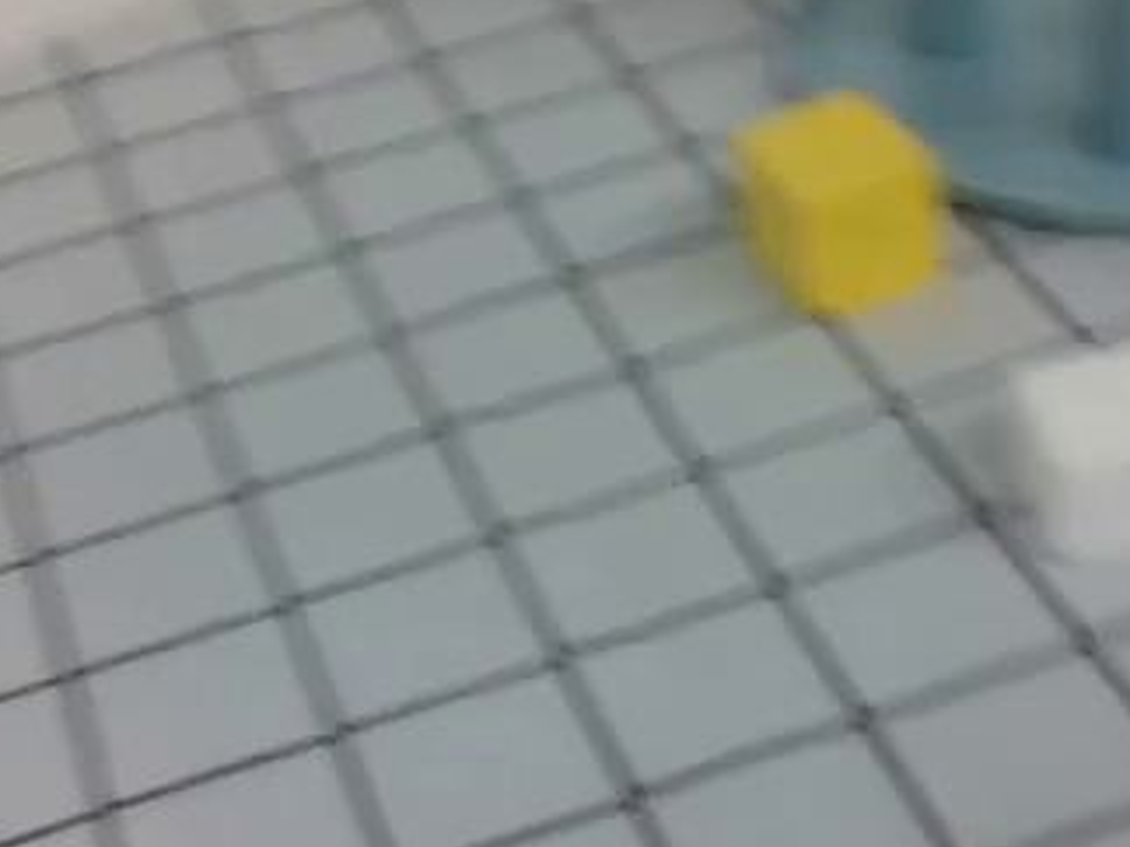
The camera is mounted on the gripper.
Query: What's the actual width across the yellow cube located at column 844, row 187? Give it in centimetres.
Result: 5.0 centimetres
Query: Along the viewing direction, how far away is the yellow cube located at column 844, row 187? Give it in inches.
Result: 19.0 inches
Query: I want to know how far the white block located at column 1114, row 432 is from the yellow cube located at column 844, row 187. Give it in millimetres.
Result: 95 millimetres
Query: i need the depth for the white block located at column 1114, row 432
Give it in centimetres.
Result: 42.4 centimetres
